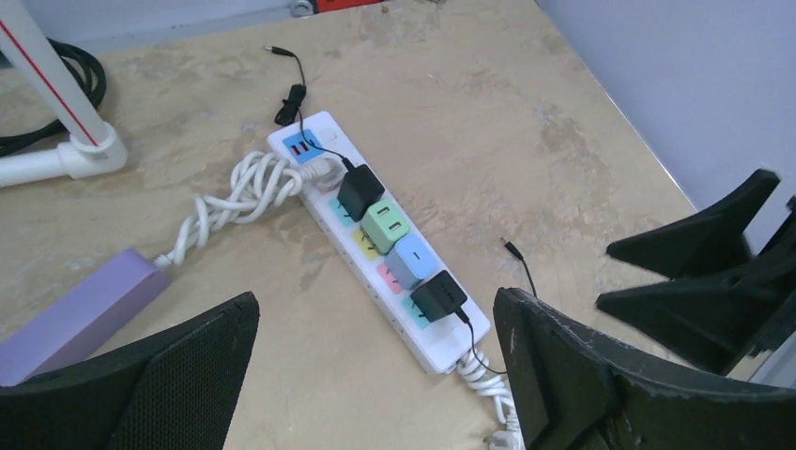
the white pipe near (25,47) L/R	Left.
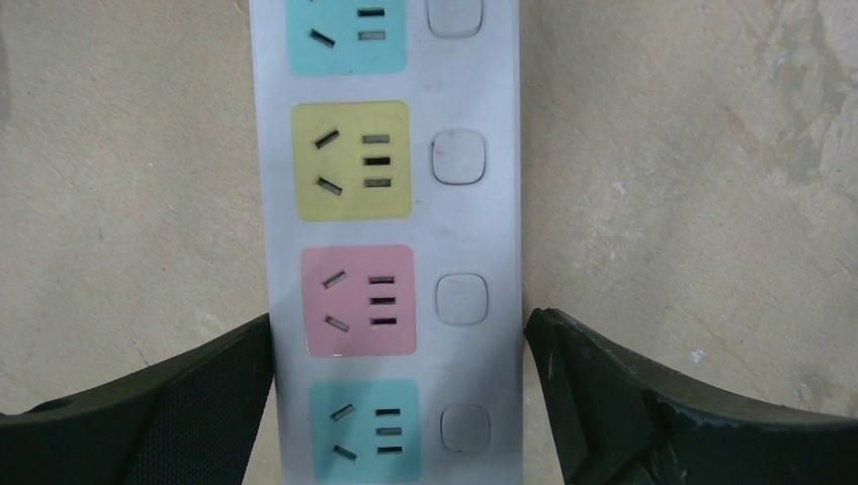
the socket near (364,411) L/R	Left.
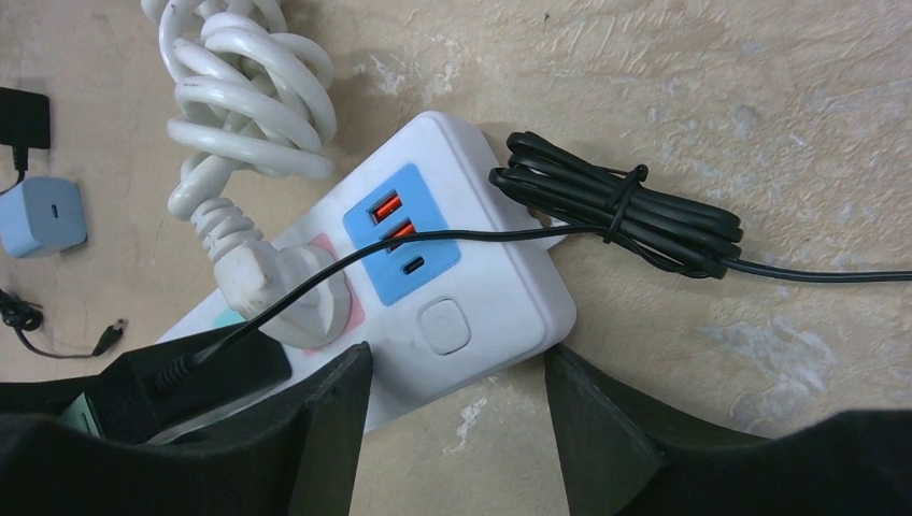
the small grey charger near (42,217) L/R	Left.
